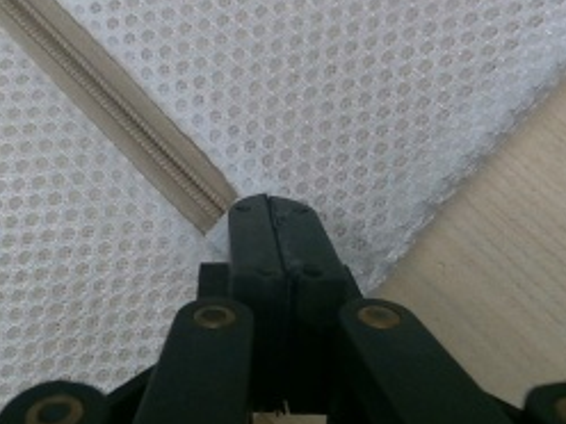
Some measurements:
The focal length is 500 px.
the zipper at (85, 62) camera range ... 116 millimetres.
straight-line distance the bag at (379, 49) to the zipper at (85, 62) ... 70 millimetres.
pixel (480, 349) depth from viewpoint ... 110 millimetres.
